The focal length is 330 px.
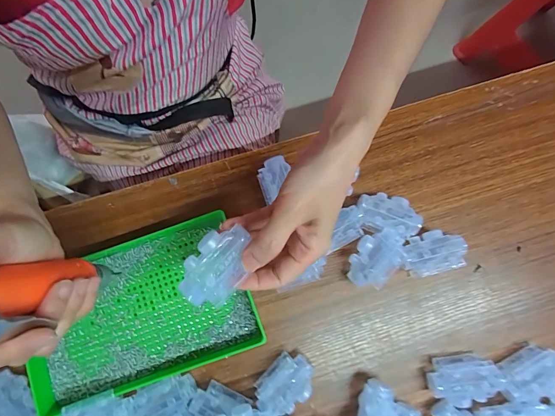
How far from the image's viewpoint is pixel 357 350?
0.38m

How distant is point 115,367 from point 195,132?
32.5 centimetres

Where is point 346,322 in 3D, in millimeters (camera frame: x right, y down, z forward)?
(77, 131, 385)

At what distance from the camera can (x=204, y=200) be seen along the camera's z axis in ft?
1.31

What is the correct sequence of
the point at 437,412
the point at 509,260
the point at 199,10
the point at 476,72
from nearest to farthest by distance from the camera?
the point at 199,10
the point at 437,412
the point at 509,260
the point at 476,72

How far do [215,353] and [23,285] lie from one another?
0.726 feet

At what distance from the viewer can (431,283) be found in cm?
39.7

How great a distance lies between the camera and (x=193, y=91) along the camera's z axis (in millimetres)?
425

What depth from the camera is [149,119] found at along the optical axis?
450 millimetres

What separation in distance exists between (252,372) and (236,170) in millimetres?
234

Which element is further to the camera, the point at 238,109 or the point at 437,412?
the point at 238,109

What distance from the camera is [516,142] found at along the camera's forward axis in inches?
16.67

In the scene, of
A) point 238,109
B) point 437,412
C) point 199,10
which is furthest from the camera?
point 238,109

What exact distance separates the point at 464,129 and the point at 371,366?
0.30 meters

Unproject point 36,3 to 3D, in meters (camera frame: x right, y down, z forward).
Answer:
(-0.144, -0.122, 0.191)

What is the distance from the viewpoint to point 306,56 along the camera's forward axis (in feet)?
1.88

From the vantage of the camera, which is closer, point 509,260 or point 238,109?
point 509,260

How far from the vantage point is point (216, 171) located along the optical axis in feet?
1.33

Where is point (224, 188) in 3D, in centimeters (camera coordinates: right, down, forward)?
(-6.6, -2.4, 40.2)

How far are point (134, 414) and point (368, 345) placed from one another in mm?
263

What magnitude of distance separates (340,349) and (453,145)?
10.98 inches

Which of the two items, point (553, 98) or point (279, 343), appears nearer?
point (279, 343)

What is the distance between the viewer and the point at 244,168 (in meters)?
0.41
